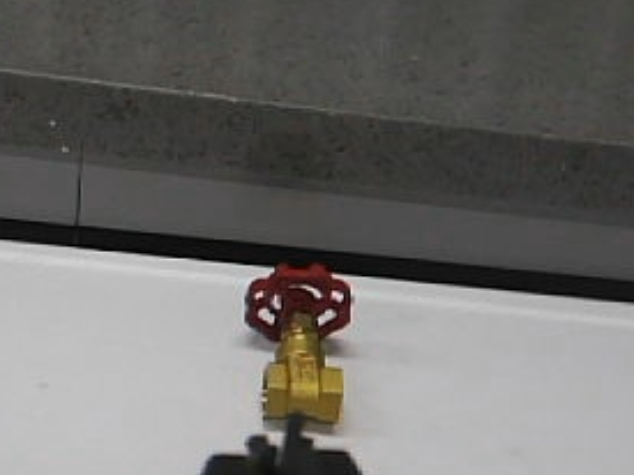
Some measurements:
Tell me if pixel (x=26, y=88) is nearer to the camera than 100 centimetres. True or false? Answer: True.
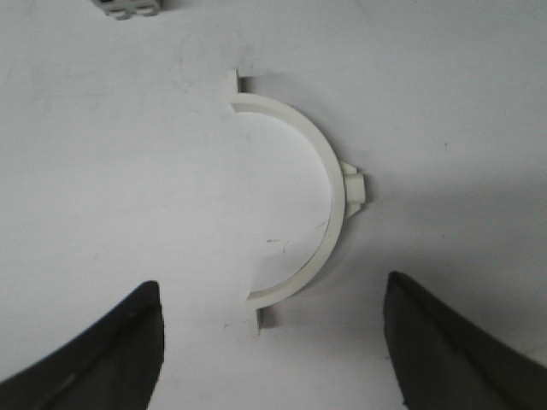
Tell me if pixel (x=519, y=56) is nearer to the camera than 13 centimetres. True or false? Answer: False.
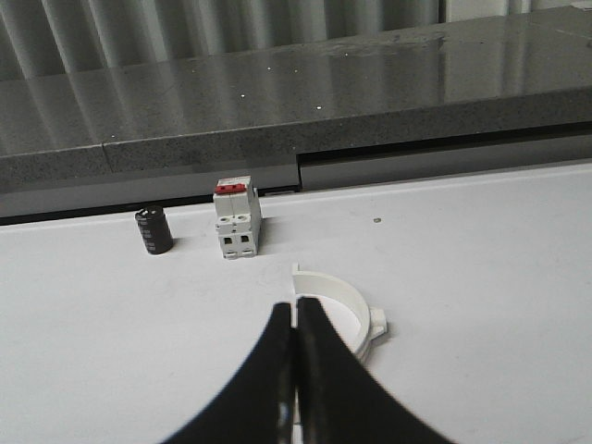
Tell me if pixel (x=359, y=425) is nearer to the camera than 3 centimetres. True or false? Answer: False.
